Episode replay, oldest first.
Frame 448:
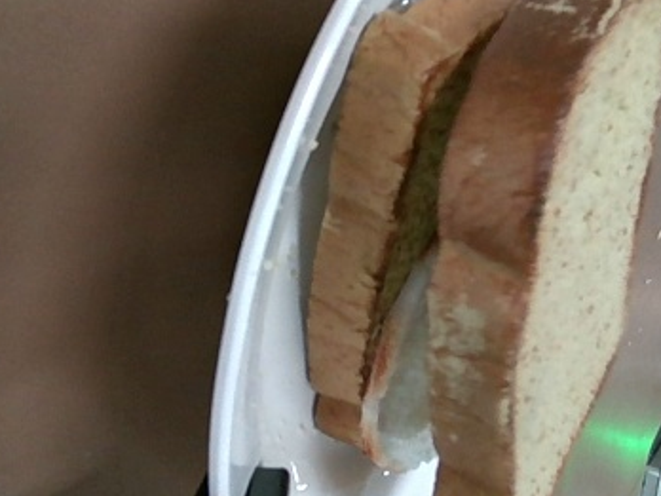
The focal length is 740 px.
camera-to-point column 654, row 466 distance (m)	0.823
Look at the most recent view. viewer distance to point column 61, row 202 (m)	0.132
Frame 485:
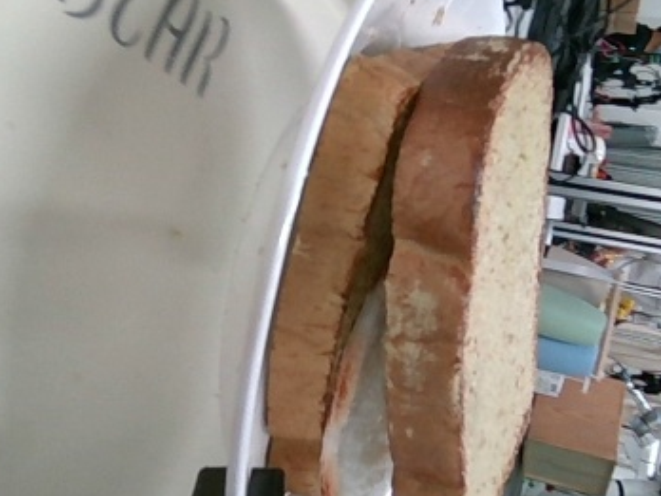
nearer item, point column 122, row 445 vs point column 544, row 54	point column 544, row 54
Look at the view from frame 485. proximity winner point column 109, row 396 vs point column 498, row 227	point column 498, row 227
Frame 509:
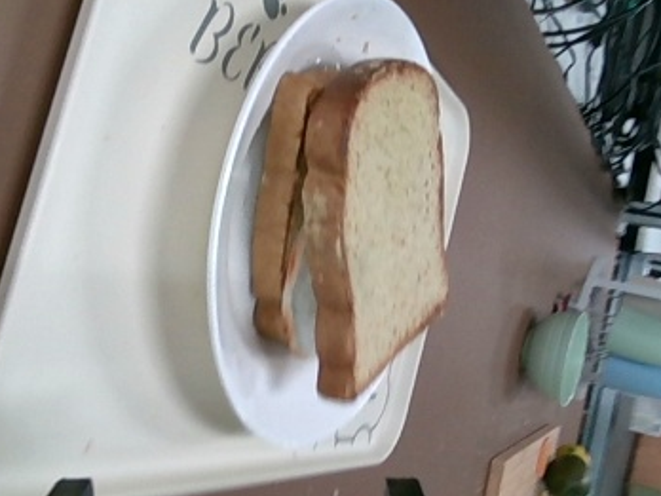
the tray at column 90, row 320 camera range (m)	0.278
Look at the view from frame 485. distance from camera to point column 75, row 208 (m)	0.201
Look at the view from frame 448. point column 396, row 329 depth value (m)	0.165
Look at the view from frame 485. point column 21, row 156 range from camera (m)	0.179
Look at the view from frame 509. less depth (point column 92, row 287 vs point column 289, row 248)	point column 92, row 287
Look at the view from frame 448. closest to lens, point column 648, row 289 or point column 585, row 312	point column 585, row 312
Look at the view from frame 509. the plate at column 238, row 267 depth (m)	0.360
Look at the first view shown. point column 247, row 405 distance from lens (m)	0.151
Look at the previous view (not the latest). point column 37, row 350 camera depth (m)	0.197
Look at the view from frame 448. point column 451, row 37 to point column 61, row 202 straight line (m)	0.080
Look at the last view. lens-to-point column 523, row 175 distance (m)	0.815
